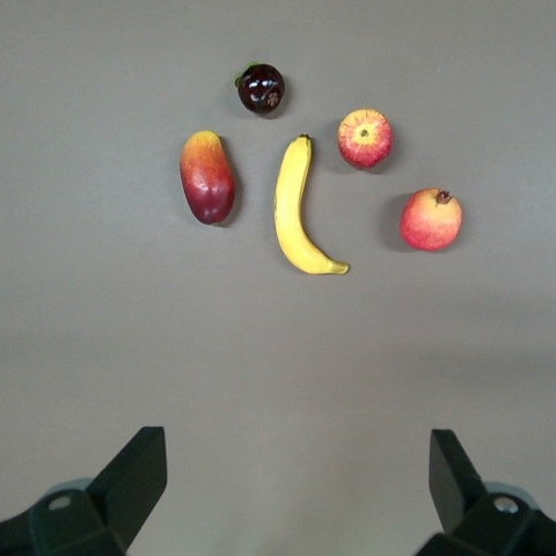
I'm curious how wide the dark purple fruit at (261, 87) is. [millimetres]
About 58 mm.
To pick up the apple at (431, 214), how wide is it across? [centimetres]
About 7.2 cm.
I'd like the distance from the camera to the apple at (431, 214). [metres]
About 0.545 m.
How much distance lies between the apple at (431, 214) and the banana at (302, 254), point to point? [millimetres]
About 174 mm.
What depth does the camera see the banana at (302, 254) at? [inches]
About 23.6 in.
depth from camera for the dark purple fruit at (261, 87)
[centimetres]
About 56.5 cm.
